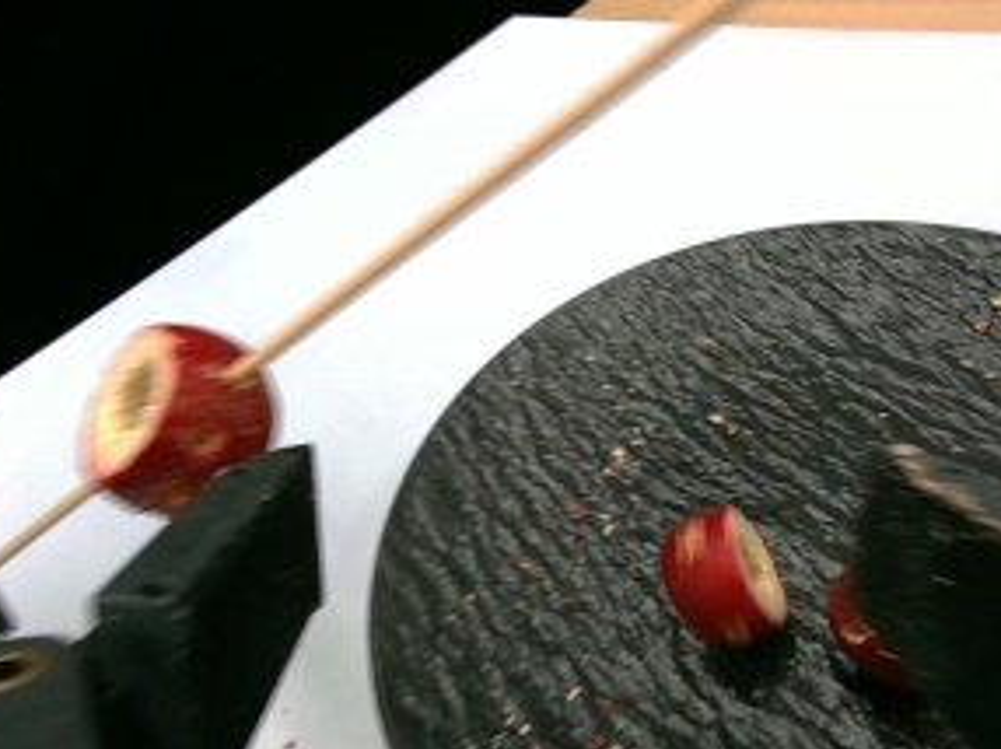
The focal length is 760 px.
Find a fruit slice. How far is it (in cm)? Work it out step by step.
Location: (719, 575)
Opposite edges: (673, 603), (767, 556)
Size in the image = √((767 − 673)² + (603 − 556)²) = 105 px
Real size ≈ 2.2 cm
Depth = focal length × real size ÷ size in the image = 760 × 2.2 ÷ 105 = 15.9 cm
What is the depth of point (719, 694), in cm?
16.6
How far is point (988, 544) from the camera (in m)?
0.07
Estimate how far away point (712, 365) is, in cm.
22.7
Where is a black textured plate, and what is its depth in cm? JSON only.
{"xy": [775, 351], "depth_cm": 22.1}
